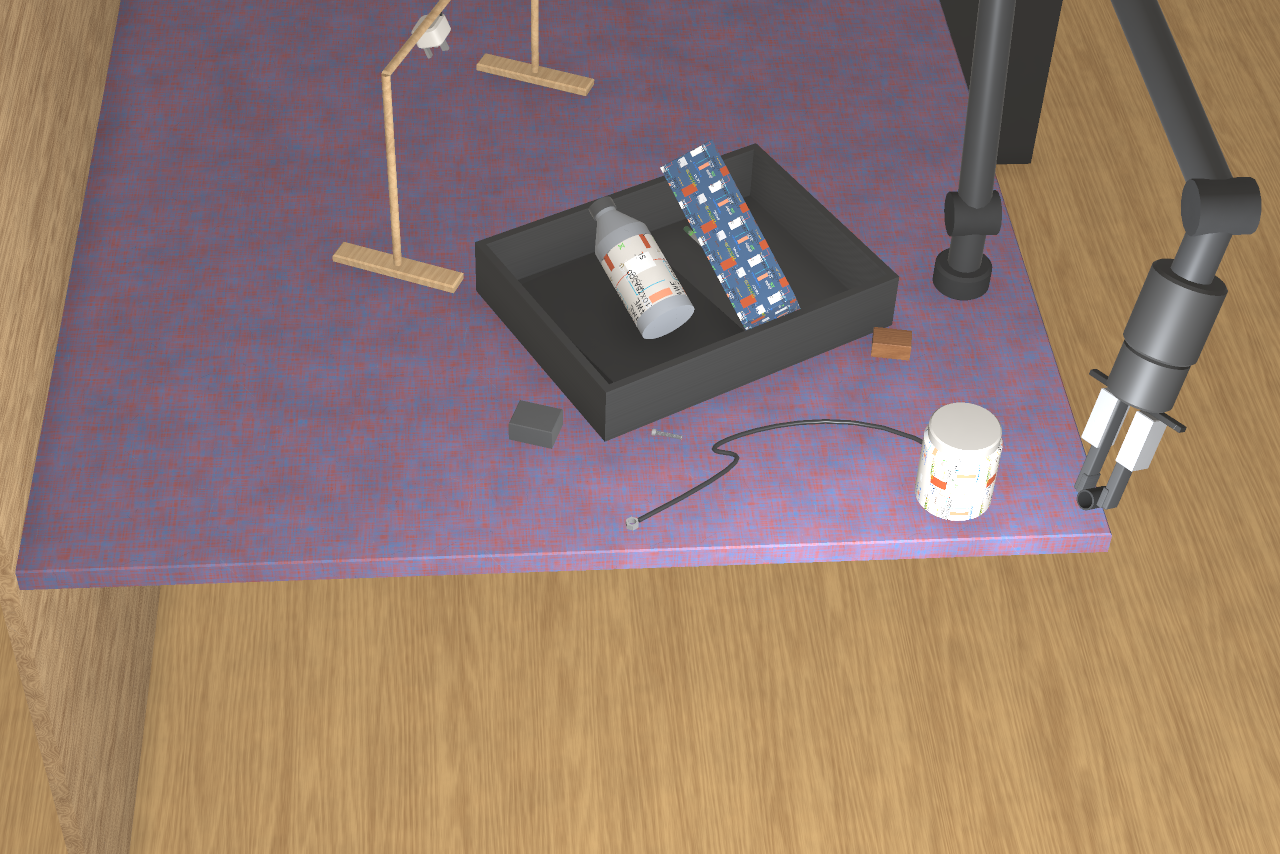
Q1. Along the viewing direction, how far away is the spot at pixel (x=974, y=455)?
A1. 2.22 m

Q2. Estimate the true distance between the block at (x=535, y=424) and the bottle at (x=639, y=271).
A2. 0.22 m

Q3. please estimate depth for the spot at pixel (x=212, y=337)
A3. 2.47 m

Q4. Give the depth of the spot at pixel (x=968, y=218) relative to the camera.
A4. 2.48 m

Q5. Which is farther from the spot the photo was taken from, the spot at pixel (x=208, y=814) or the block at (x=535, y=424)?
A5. the spot at pixel (x=208, y=814)

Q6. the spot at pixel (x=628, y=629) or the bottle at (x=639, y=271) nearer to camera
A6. the bottle at (x=639, y=271)

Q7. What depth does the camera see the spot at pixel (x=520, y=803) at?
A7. 2.91 m

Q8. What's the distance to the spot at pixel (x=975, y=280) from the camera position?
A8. 2.54 m

